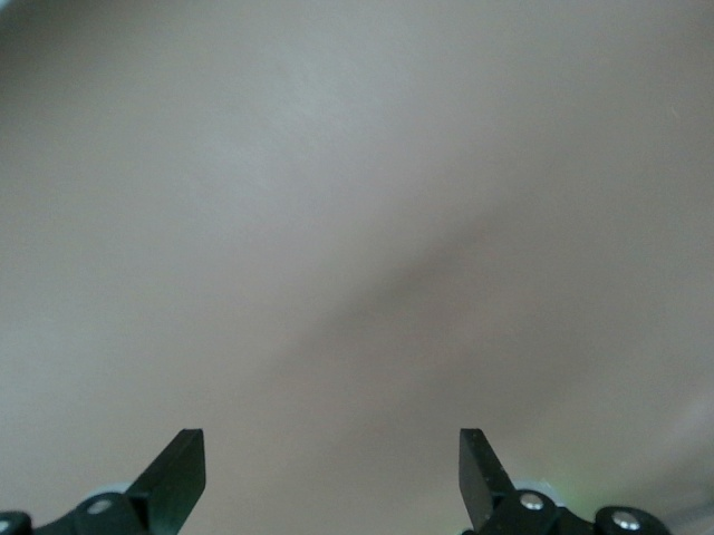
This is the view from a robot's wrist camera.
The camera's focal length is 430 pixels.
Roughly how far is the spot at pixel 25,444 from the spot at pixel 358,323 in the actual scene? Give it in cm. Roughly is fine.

about 50 cm

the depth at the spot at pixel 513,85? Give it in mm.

about 518 mm

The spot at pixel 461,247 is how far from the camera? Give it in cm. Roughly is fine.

about 56 cm

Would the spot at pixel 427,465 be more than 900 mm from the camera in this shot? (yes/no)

no

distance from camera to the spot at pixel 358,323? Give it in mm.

about 580 mm

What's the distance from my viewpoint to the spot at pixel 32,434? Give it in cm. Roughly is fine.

about 60 cm

